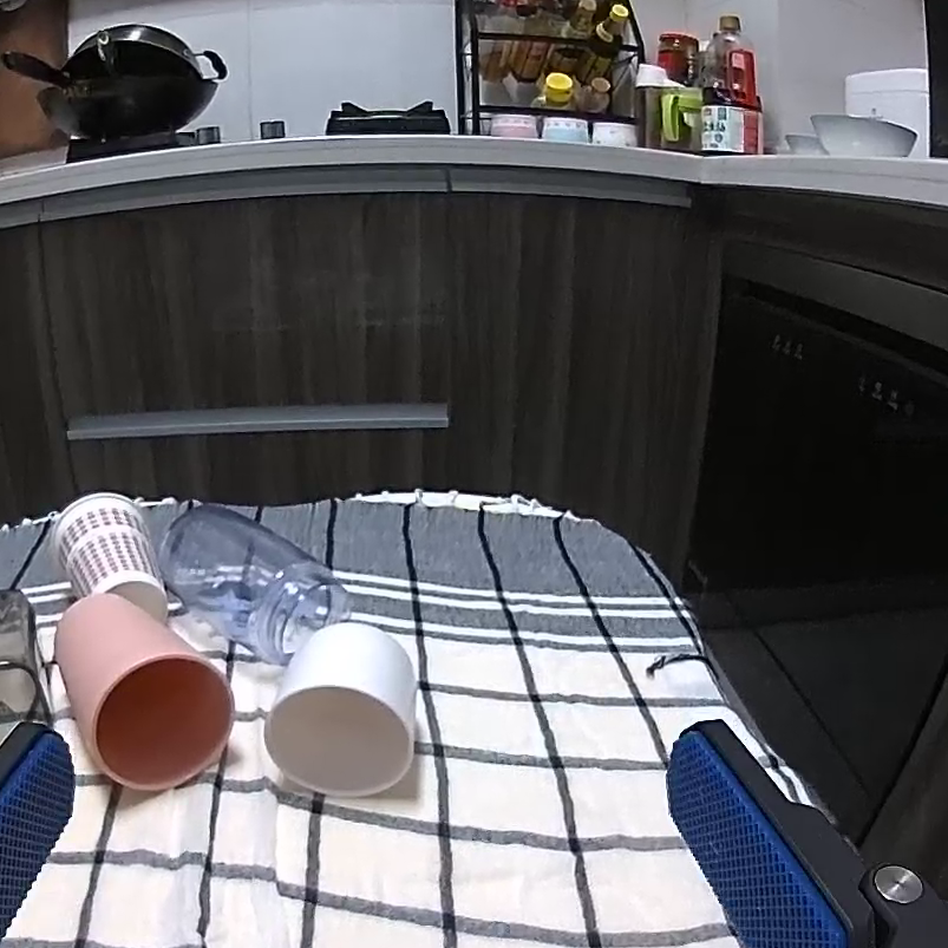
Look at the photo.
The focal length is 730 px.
Width-wise, the white cup at pixel <342, 724> comes in at 6.3cm.
Of the black oven at pixel <867, 410> and the pink cup at pixel <152, 708>, the one farther from the camera is the black oven.
The distance from the camera to the white cup at pixel <342, 724> is 31.4cm.
A straight line from the black oven at pixel <867, 410> to the white cup at pixel <342, 724> would be 65.2cm long.
